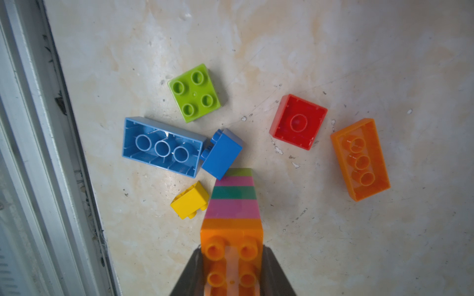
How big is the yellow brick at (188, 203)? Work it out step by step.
Physical size ≈ 3.4 cm
Edges: (176, 212), (206, 192)
Size in the image = √((206 − 176)² + (212 − 192)²) = 36 px
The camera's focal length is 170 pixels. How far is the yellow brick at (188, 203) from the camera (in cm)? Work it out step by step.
Depth = focal length × physical size ÷ size in the image = 170 × 3.4 ÷ 36 = 16.1 cm
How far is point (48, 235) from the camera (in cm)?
19.1
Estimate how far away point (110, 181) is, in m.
0.174
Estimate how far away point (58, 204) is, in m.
0.181
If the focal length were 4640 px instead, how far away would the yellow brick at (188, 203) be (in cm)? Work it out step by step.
Depth = focal length × physical size ÷ size in the image = 4640 × 3.4 ÷ 36 = 438.2 cm
